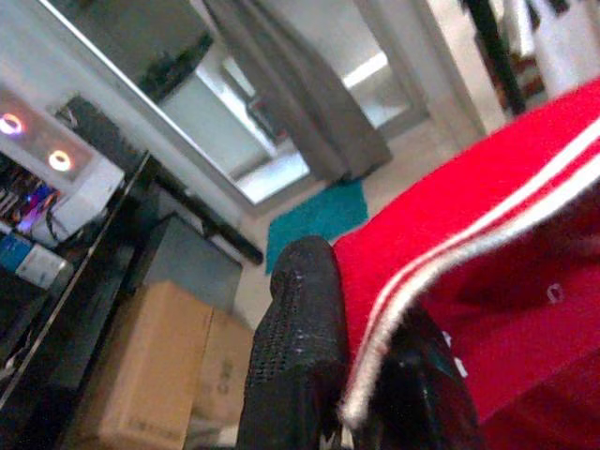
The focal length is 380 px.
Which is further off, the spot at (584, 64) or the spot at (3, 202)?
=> The spot at (3, 202) sits farther back.
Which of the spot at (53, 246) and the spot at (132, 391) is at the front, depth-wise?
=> The spot at (132, 391) is nearer.
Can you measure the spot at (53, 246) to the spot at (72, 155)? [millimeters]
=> Just about 264 mm.
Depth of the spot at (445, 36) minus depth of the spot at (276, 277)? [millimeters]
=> It's 860 mm deeper.
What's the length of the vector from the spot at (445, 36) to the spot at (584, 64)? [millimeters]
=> About 402 mm.
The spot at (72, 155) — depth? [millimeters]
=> Estimated at 1042 mm.
